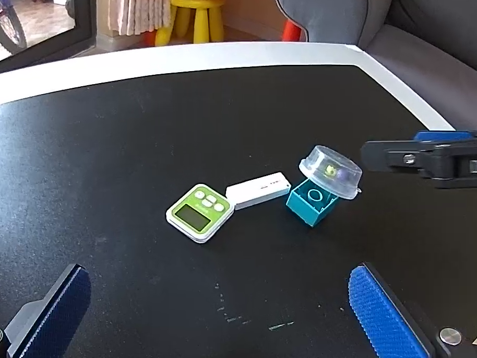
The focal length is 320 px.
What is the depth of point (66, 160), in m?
0.284
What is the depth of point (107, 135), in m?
0.315
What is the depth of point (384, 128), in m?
0.391
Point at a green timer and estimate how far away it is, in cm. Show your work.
Position in the image: (203, 209)
Endpoints: (182, 197), (218, 229)
Apparent size = √((218 - 182)² + (229 - 197)²) = 48 px
Actual size ≈ 4.0 cm
Depth = focal length × actual size / apparent size = 320 × 4.0 / 48 = 26.7 cm
